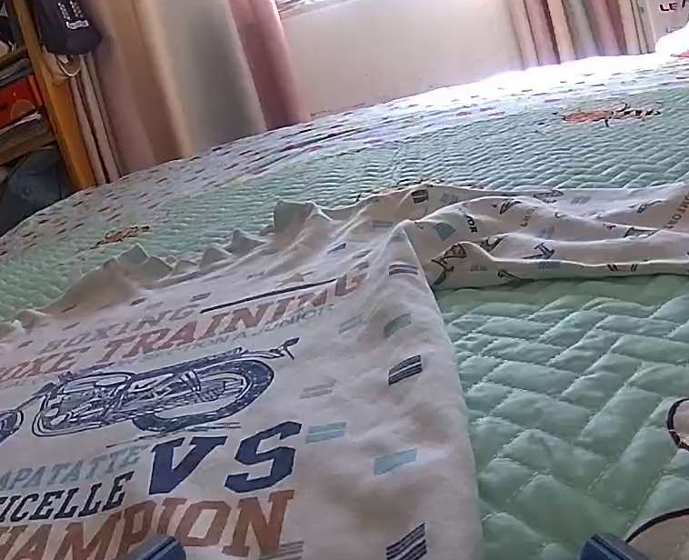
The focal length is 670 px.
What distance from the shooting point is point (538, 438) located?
183 millimetres

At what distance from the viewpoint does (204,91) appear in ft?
7.864

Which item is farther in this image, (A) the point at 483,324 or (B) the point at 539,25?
(B) the point at 539,25

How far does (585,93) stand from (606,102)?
242 millimetres

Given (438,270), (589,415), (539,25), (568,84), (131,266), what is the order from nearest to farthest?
(589,415) → (438,270) → (131,266) → (568,84) → (539,25)

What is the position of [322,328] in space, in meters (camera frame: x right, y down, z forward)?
(-0.010, 0.021, 0.300)

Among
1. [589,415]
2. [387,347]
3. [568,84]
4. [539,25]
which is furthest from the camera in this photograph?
[539,25]

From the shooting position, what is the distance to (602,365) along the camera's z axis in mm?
212

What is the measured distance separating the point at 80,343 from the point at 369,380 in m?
0.244

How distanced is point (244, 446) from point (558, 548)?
0.114m

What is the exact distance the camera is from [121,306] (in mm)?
462

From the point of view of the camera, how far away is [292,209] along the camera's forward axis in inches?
20.03

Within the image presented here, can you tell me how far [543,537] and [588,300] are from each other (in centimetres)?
14.5

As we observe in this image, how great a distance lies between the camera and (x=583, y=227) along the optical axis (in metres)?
0.336

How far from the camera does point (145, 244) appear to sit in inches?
27.18

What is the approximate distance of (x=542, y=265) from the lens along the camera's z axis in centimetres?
29.9

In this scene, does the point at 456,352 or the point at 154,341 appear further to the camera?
the point at 154,341

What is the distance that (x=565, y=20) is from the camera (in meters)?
2.268

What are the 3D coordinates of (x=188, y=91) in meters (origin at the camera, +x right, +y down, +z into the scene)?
(-0.569, -0.701, 2.389)

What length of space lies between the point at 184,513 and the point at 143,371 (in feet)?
0.476

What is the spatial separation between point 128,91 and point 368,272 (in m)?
2.309

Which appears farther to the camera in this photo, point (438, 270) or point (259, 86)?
point (259, 86)

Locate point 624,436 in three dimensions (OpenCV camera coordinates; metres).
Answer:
(0.077, 0.042, 0.172)
